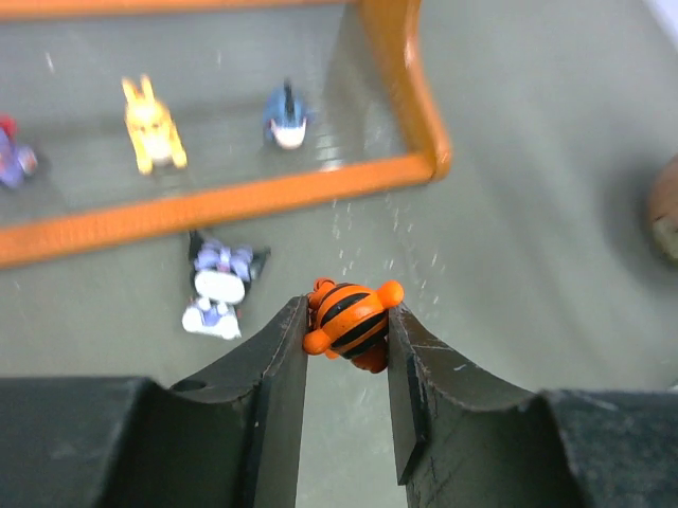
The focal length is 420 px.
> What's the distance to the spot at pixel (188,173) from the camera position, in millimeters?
282 mm
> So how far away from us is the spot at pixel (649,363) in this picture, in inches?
12.8 in
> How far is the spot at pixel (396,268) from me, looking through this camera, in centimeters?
30.0 cm
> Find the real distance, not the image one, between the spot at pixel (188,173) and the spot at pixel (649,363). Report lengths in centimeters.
38.0 cm
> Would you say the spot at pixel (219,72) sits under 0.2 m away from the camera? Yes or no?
no
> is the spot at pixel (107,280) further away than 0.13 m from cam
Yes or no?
yes
